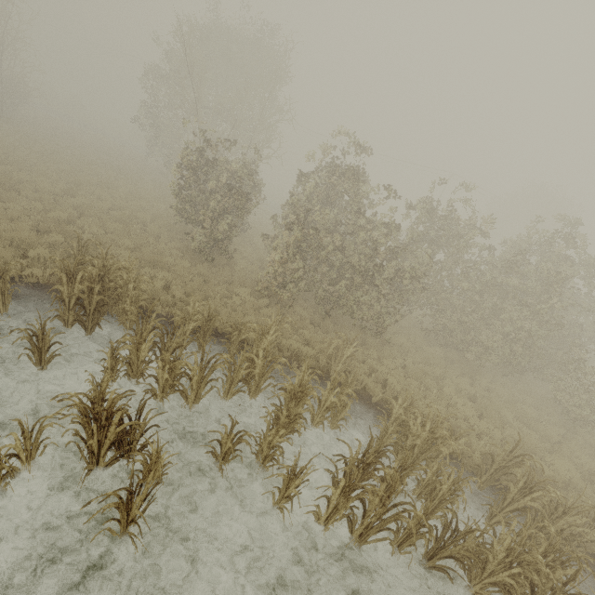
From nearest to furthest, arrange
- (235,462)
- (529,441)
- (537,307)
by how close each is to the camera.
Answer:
1. (235,462)
2. (529,441)
3. (537,307)

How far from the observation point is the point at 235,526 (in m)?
5.04

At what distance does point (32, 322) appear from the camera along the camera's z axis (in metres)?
7.04

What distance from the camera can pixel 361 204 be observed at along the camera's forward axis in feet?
45.3

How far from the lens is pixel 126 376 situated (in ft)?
22.1

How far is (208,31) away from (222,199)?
18.8 m

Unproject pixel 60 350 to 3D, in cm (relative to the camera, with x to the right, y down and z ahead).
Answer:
(-533, 118, 670)

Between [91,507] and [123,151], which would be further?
[123,151]

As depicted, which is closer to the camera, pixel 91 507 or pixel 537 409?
pixel 91 507

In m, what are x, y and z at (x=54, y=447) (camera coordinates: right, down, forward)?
(-4.16, 2.57, 5.09)

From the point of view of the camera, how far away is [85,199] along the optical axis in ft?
45.0

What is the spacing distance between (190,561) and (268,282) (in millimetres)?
8327

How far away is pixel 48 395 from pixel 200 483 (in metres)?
3.42

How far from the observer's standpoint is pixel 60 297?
6.57m

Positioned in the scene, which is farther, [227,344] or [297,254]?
[297,254]

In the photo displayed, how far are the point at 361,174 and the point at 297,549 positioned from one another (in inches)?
478

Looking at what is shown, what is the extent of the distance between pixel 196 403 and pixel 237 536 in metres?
2.58

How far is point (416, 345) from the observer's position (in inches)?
524

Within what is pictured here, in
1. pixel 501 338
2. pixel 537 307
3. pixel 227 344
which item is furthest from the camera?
pixel 501 338

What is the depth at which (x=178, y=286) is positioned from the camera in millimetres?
10383

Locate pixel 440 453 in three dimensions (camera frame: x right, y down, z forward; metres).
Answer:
(3.34, 3.65, 6.96)

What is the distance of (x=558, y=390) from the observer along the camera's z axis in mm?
12164
